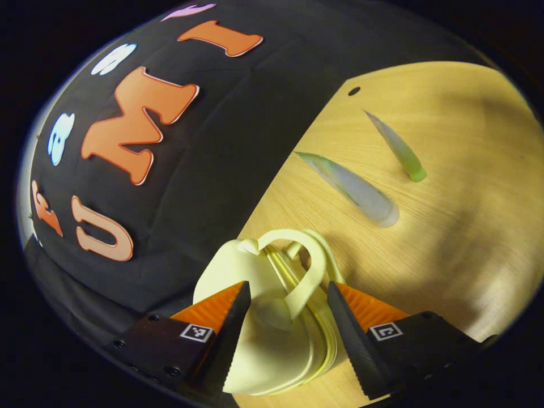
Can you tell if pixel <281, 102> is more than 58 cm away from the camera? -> no
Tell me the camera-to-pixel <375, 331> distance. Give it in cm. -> ~5 cm
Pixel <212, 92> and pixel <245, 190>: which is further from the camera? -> pixel <245, 190>
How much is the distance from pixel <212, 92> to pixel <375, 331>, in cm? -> ~53 cm
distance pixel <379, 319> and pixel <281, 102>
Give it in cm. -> ~54 cm
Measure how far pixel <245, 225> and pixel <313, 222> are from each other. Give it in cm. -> ~28 cm
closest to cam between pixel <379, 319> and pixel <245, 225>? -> pixel <379, 319>
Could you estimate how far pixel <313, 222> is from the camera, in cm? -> ~32 cm
